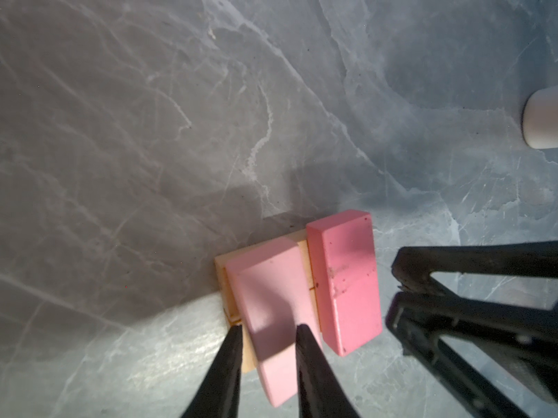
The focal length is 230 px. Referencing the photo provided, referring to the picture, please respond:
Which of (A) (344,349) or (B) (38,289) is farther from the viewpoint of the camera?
(A) (344,349)

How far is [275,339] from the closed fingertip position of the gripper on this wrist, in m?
0.004

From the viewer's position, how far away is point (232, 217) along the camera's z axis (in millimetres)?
113

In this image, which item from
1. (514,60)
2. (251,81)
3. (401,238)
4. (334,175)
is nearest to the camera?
(251,81)

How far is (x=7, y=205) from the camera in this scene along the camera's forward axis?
7.7 cm

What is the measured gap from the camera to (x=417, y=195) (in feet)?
0.560

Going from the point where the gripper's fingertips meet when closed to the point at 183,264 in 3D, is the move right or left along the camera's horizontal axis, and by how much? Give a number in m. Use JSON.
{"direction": "left", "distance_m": 0.039}

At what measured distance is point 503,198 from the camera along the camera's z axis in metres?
0.224

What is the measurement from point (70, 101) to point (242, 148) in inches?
2.58

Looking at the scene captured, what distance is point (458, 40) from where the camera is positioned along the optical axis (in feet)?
0.561

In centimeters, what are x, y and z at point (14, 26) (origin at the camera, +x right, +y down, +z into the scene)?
(-8.7, -5.7, 7.3)

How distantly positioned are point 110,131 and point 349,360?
18.2 centimetres

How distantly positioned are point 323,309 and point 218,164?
83mm

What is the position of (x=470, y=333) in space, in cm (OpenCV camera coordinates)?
(5.7, 3.5, 7.3)

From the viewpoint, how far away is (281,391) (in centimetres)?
10.1

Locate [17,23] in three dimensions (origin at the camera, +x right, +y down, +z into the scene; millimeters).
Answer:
(-87, -58, 73)

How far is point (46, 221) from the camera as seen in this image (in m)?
0.082

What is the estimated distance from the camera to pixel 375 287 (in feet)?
0.390

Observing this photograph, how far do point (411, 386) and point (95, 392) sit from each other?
0.216 meters

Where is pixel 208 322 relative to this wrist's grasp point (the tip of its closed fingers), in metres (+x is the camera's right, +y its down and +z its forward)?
(-0.030, 0.002, 0.019)

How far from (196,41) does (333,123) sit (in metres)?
0.077

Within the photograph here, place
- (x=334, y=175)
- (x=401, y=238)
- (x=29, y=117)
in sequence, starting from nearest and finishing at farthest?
(x=29, y=117), (x=334, y=175), (x=401, y=238)

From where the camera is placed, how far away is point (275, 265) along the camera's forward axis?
3.66 inches

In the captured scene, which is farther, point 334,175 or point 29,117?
point 334,175

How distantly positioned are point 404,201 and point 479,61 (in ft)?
0.404

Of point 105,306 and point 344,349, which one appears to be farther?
point 344,349

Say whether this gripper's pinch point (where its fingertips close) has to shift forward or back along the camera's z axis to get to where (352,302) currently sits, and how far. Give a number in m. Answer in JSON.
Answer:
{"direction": "forward", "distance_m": 0.018}
